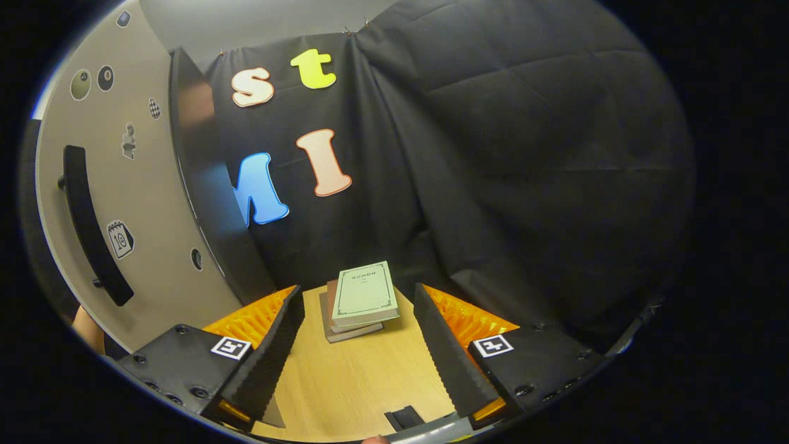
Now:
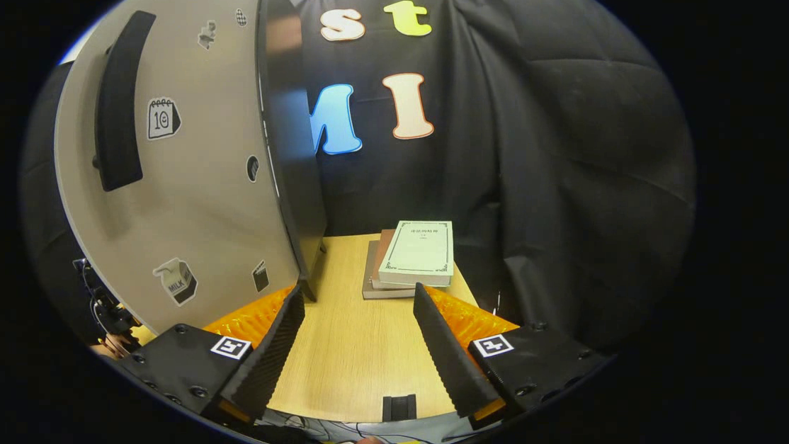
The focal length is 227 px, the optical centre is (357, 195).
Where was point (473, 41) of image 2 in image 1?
[375, 82]
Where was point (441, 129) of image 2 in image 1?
[358, 177]
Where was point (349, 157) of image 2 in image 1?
[279, 223]
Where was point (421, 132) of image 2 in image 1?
[340, 186]
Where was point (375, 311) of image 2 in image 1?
[343, 351]
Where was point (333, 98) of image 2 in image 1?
[253, 168]
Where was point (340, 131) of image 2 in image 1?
[266, 200]
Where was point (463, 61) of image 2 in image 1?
[367, 107]
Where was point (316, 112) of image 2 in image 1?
[240, 185]
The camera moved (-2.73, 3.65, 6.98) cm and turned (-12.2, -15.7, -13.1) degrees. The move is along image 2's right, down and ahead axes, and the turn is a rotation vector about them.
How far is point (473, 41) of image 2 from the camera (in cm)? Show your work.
In image 1: (375, 82)
Lens distortion: too large to triangulate
Estimated depth ≈ 61.8 cm
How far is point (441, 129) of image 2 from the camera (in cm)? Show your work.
In image 1: (358, 177)
Lens distortion: too large to triangulate
Estimated depth ≈ 76.3 cm
